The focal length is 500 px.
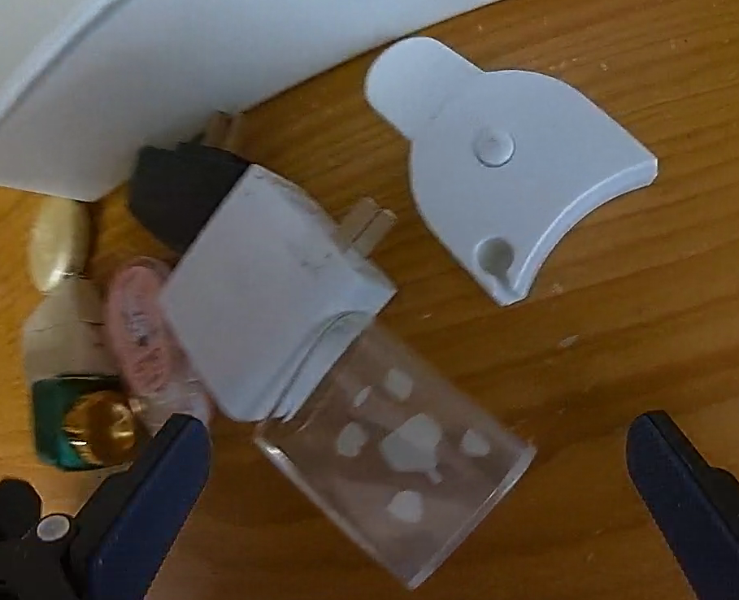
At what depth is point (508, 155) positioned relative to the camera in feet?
0.389

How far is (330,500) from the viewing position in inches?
6.03

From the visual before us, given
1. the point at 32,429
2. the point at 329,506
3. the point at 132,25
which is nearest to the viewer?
the point at 132,25

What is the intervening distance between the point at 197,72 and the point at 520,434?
0.151 metres

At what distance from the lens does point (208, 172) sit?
0.520 feet

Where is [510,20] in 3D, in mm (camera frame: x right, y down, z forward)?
(45, -91, 141)

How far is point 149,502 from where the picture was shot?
8.5 centimetres

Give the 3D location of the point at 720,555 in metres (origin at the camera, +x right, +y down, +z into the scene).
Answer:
(0.056, 0.044, 0.060)

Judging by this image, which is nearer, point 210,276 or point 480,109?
point 480,109

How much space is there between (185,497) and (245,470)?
72 mm

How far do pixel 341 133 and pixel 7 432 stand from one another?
295mm

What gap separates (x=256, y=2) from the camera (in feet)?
0.403

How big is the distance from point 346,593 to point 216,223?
4.96 inches

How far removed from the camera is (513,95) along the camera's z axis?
0.119 m

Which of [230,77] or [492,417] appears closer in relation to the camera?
[492,417]

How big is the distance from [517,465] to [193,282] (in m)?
0.108

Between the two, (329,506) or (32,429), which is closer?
(329,506)

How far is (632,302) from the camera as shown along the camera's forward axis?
12.0 cm

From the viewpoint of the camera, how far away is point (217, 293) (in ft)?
0.465

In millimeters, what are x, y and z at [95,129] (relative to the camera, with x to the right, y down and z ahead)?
(-106, -62, 163)

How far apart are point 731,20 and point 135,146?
224 mm

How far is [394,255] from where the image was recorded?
15.1 centimetres

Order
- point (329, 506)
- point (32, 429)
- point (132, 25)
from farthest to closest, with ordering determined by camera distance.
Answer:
point (32, 429) > point (329, 506) > point (132, 25)
